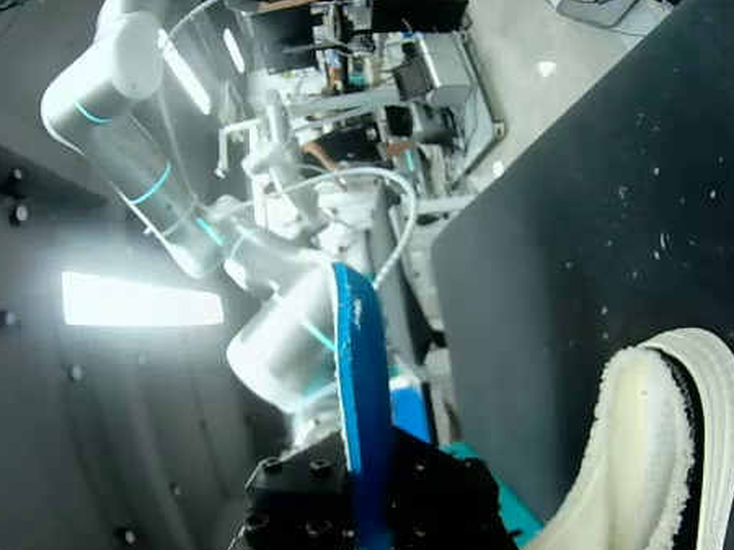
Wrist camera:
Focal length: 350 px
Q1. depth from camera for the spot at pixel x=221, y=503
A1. The spot at pixel x=221, y=503 sits about 3.41 m away.

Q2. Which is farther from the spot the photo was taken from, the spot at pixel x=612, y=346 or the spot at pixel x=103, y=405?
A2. My answer is the spot at pixel x=103, y=405.

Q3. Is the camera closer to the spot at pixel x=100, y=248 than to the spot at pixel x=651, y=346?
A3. no

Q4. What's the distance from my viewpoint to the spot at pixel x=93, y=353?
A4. It's 2.17 m away.

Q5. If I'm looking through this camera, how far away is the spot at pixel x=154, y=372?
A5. About 3.02 m.

